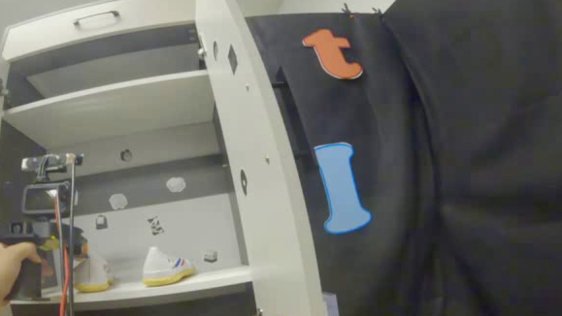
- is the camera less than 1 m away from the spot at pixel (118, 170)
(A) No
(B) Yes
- B
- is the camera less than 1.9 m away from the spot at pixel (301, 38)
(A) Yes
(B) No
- A
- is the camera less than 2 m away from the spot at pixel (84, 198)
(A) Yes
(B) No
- A
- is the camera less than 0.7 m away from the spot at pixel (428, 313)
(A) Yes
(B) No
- B
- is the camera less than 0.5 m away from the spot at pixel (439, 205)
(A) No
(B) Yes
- A
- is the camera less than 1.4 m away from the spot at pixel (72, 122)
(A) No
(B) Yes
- B
